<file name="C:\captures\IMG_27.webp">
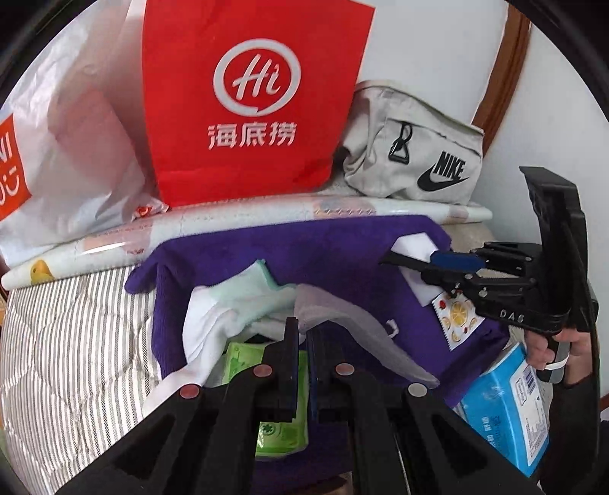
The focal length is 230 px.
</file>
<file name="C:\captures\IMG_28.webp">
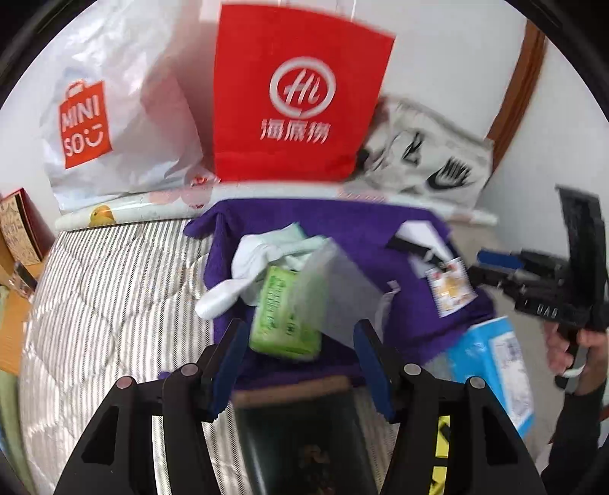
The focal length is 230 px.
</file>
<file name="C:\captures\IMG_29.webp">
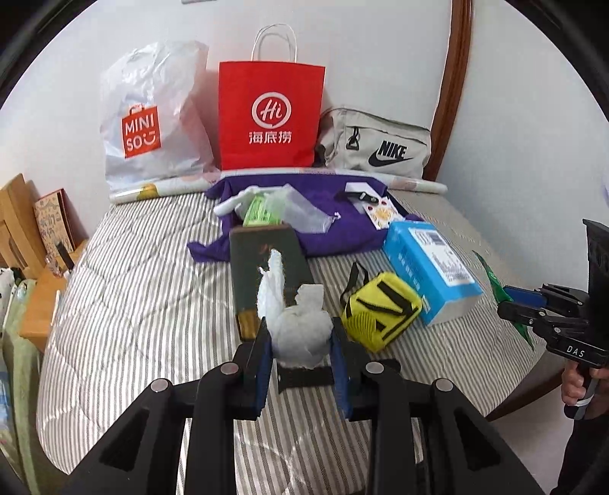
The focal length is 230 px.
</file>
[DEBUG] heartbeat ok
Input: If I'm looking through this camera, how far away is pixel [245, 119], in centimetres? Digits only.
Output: 42.3
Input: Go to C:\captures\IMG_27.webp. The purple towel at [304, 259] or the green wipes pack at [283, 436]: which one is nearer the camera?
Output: green wipes pack
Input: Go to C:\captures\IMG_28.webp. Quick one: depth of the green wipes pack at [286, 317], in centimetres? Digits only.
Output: 18.2
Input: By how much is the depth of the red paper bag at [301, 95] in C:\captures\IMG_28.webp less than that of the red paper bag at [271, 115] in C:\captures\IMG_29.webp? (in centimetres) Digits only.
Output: 18.3
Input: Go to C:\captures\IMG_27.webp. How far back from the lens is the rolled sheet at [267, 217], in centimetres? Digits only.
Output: 22.1
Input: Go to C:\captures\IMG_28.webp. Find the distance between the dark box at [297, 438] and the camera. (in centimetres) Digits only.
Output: 11.0
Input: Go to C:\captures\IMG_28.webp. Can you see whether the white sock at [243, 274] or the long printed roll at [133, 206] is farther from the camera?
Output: long printed roll
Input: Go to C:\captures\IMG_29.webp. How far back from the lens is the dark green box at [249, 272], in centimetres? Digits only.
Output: 22.0
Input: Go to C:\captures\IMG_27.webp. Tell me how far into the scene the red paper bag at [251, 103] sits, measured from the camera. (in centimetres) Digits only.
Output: 18.9
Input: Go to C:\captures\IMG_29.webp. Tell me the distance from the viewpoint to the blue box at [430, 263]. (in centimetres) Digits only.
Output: 27.1
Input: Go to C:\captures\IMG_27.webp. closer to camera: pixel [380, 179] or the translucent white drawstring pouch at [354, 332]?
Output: translucent white drawstring pouch at [354, 332]
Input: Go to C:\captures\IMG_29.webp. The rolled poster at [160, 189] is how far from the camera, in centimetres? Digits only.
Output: 39.6
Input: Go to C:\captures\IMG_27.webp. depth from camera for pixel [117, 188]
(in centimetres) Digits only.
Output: 17.9
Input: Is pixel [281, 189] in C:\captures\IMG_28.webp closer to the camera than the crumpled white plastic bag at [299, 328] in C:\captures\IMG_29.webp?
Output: no
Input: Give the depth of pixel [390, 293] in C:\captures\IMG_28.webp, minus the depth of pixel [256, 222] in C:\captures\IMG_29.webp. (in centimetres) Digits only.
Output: -6.8
